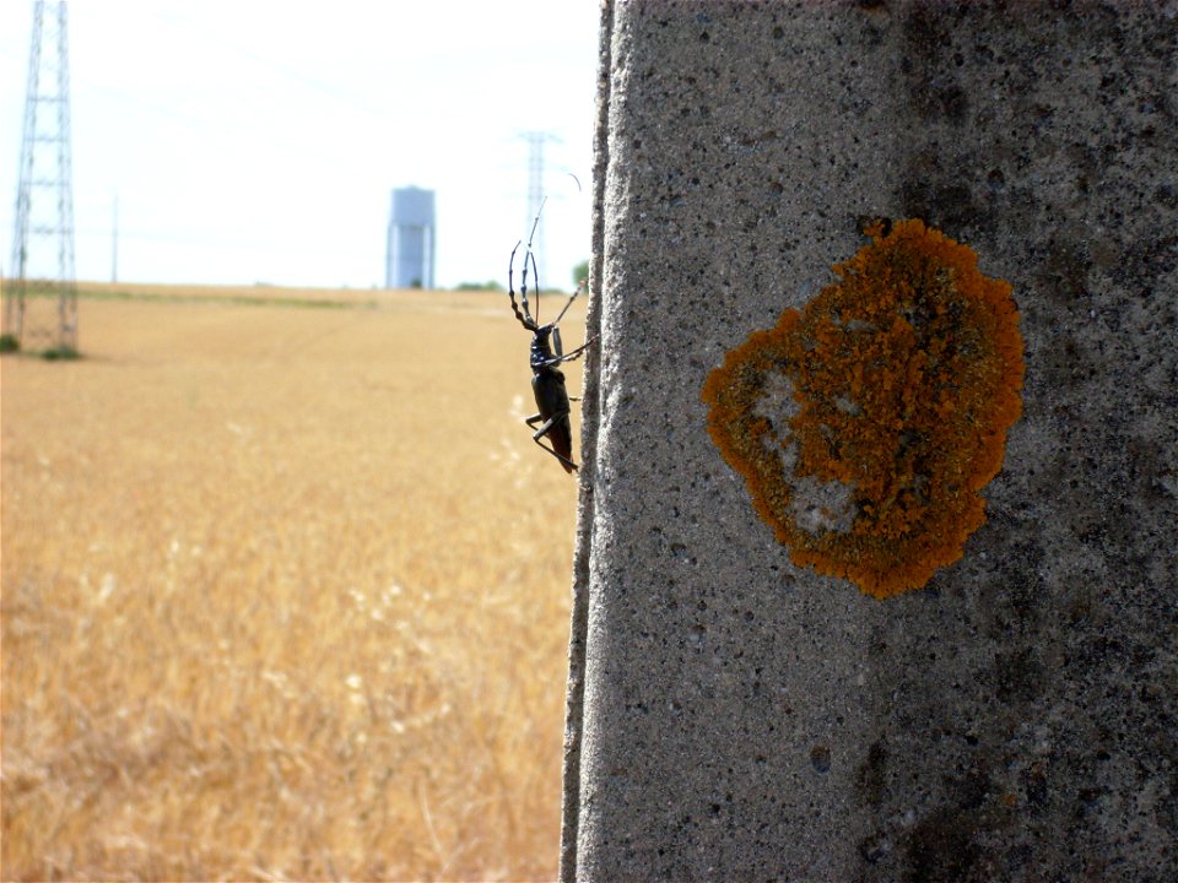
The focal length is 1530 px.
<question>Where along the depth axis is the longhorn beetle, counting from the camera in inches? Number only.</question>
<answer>12.4</answer>
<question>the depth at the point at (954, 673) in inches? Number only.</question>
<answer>9.3</answer>
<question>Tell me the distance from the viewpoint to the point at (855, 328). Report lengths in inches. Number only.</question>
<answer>9.3</answer>
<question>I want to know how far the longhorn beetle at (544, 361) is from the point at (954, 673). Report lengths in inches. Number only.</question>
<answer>4.5</answer>
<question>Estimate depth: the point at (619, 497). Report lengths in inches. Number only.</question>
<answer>9.4</answer>
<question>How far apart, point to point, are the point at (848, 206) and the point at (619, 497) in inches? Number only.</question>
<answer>2.2</answer>
